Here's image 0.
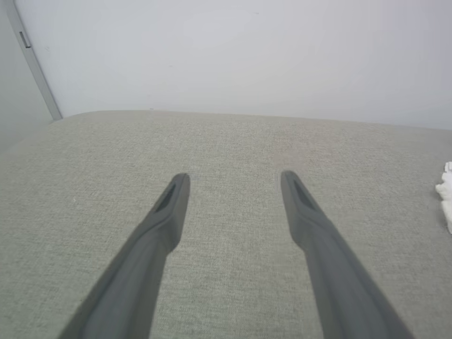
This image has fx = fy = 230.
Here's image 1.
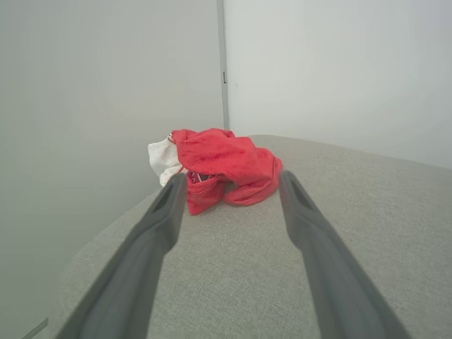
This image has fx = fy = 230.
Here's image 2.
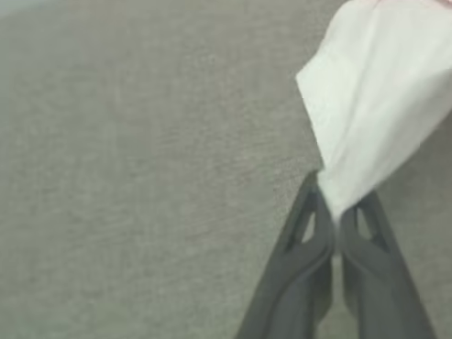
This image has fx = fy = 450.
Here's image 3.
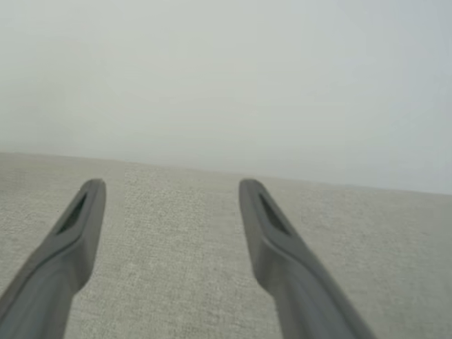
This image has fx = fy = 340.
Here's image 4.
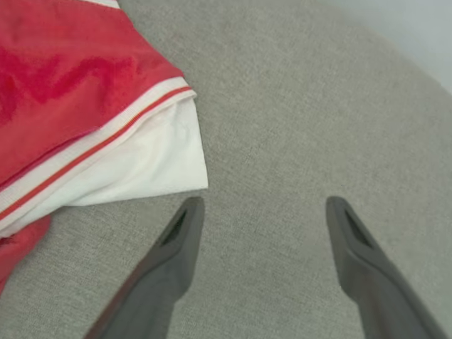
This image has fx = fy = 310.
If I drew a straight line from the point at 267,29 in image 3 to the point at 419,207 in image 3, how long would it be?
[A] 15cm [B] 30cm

[B]

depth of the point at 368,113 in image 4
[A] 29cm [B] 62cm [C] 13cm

[A]

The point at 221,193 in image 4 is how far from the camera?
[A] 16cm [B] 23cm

[B]

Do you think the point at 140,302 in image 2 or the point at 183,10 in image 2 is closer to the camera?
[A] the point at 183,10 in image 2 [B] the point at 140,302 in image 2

[B]

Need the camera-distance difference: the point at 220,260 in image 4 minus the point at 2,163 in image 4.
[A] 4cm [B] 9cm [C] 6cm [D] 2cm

[A]

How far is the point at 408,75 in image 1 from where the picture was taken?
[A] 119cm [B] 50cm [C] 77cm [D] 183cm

[B]

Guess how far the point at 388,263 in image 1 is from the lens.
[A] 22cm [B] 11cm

[A]

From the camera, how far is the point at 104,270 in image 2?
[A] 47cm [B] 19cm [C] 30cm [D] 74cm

[B]

